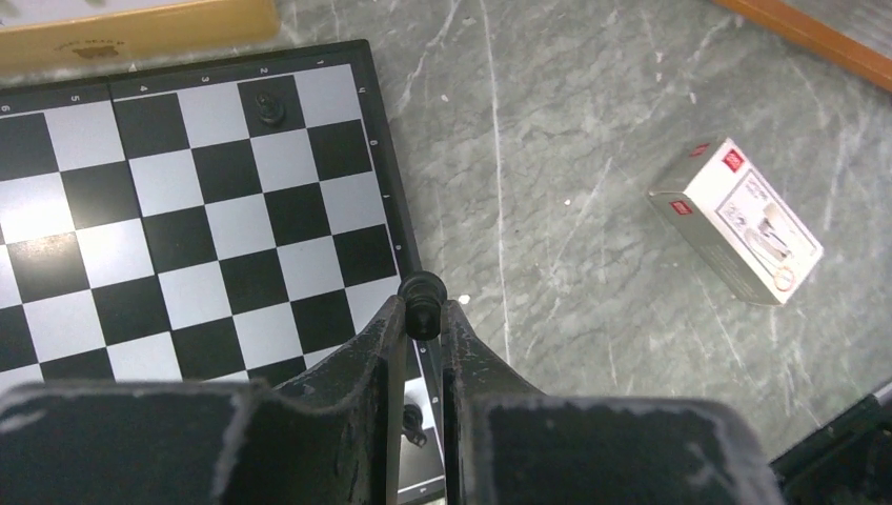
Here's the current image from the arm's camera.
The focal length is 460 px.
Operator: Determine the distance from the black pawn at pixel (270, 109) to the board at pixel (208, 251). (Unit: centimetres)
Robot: about 8.5 centimetres
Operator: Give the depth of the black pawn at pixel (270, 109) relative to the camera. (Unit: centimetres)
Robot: about 25.0 centimetres
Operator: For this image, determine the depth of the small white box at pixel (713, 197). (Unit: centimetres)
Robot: about 29.5 centimetres
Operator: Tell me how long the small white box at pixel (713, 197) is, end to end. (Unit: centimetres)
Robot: about 11.8 centimetres
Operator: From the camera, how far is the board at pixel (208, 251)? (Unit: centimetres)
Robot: about 24.9 centimetres
